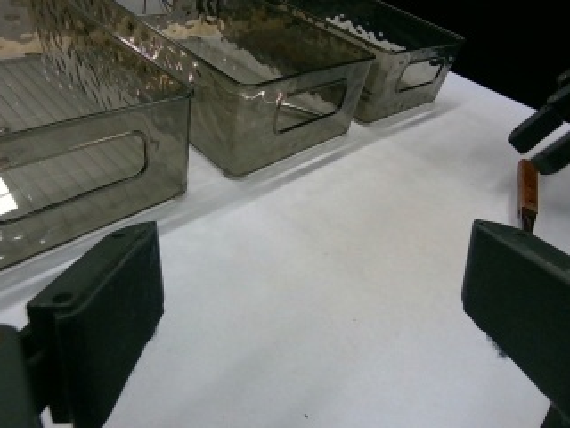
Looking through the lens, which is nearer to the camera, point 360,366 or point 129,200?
point 360,366

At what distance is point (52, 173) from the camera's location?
24.4cm

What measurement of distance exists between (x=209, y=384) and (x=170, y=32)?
42.7 centimetres

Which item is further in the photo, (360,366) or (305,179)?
(305,179)

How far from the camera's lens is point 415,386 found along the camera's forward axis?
19.7 centimetres

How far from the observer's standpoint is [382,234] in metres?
0.280

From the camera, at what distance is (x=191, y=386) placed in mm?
177

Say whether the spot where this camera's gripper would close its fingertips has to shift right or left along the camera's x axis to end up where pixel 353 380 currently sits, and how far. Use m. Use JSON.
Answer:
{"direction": "right", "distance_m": 0.025}

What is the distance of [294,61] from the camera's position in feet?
1.349

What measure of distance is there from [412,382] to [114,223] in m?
0.193

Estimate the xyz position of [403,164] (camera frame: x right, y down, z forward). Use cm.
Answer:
(11.0, -4.5, 35.8)

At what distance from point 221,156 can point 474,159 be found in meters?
0.262

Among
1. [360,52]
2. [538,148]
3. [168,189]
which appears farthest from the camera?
[538,148]

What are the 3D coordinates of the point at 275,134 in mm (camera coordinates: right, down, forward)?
(-7, -60, 295)

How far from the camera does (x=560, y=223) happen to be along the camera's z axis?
33.7 centimetres

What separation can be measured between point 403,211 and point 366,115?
0.134 metres

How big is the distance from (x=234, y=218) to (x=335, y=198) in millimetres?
84

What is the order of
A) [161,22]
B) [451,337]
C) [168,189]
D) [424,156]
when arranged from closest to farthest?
[451,337]
[168,189]
[424,156]
[161,22]

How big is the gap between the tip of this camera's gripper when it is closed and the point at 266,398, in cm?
10.3

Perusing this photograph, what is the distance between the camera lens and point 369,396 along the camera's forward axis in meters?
0.189

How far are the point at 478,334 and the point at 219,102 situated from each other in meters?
0.220

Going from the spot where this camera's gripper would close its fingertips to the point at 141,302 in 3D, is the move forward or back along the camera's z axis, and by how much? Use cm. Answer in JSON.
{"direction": "back", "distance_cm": 2.7}

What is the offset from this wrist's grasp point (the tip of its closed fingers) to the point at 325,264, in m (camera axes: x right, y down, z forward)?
(0.017, 0.025, 0.135)

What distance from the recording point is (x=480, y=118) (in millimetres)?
479

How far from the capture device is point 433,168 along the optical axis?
0.365 meters

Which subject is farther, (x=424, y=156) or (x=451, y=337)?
(x=424, y=156)

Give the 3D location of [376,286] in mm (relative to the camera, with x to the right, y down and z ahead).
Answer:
(58, 45, 243)
